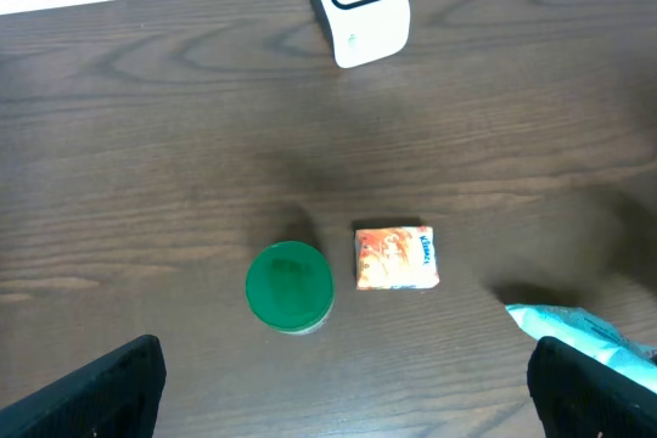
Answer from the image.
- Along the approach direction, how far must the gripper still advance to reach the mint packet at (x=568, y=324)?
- Ignoring sideways offset, the mint packet at (x=568, y=324) is ahead of the fingertips along the tool axis by 160mm.
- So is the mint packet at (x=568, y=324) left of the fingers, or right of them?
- Aligning the TCP with the mint packet at (x=568, y=324) requires a shift to the right.
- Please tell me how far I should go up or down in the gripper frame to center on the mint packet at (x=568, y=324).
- The up/down move of the end effector in its own frame that lines it up with the mint packet at (x=568, y=324) is 129mm down.
